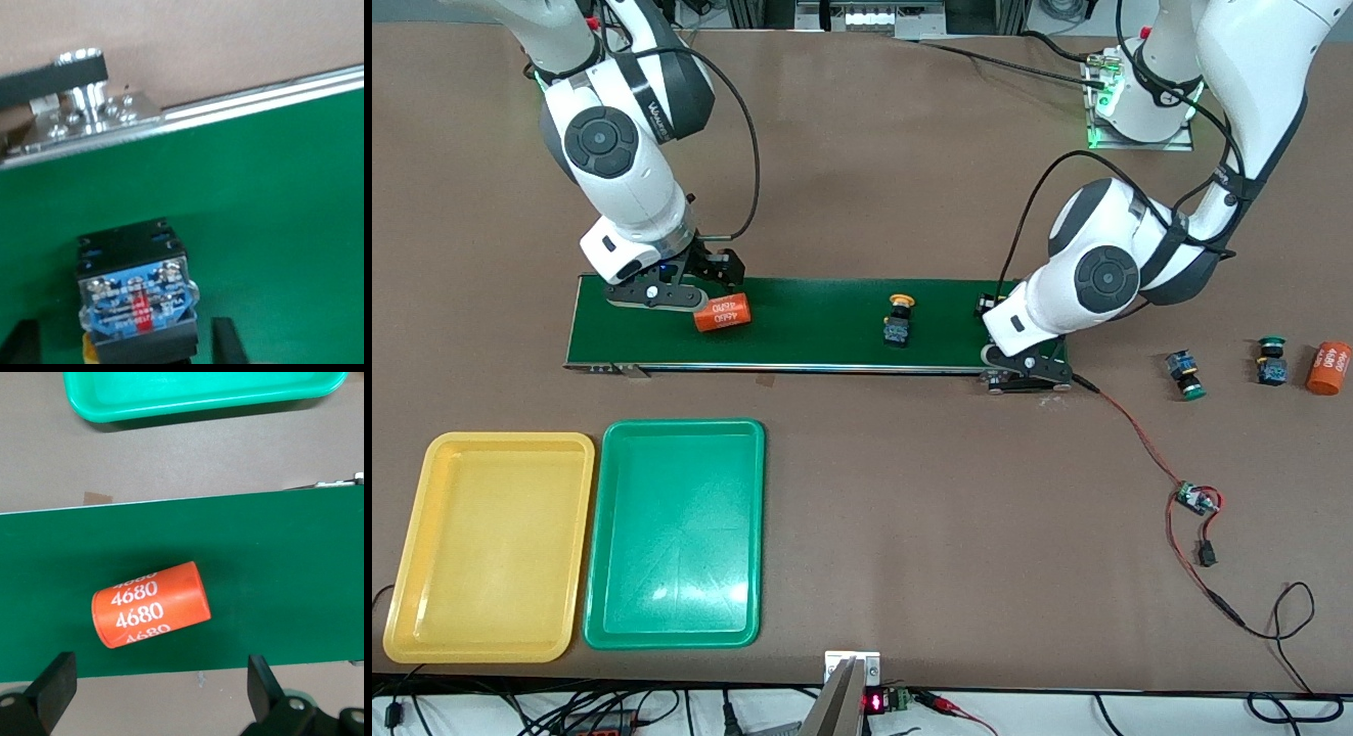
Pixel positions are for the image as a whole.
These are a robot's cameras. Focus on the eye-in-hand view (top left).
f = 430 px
how much left or right till im lined up with the yellow button at (135, 293)
Measure in cm. -> Right: 0.5 cm
on the wrist cam picture how far up or down is the yellow button at (135, 293) from where the fingers aim
Measure in cm. -> Up: 2.9 cm
Tell me how far into the scene the yellow button at (135, 293) sits, measured from the camera. Measure in cm. -> 13.1 cm
